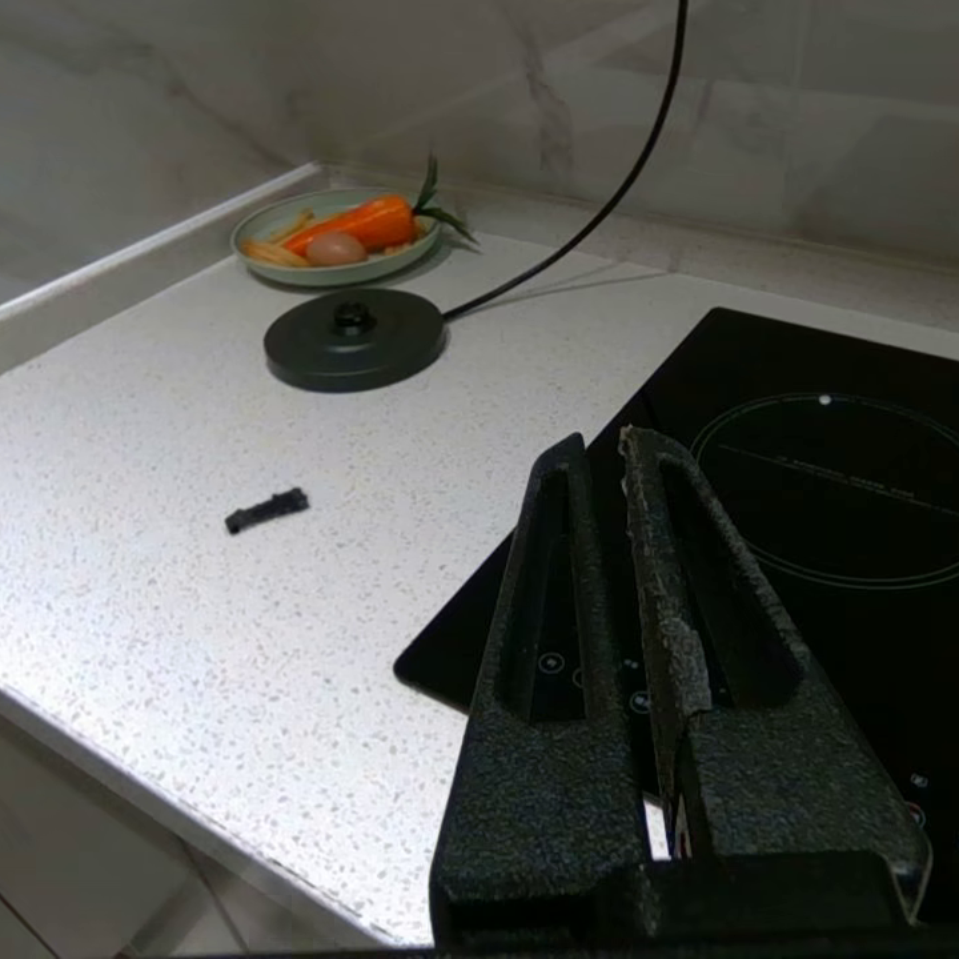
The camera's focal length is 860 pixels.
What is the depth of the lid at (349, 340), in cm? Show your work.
True size: about 13.8 cm
Edges: (266, 351), (444, 329)
Apparent size = sqrt((444 - 266)^2 + (351 - 329)^2) = 179 px
Distance = focal length * true size / apparent size = 860 * 13.8 / 179 = 66.3 cm
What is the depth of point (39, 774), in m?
0.56
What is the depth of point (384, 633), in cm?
45.1
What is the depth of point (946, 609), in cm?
44.2
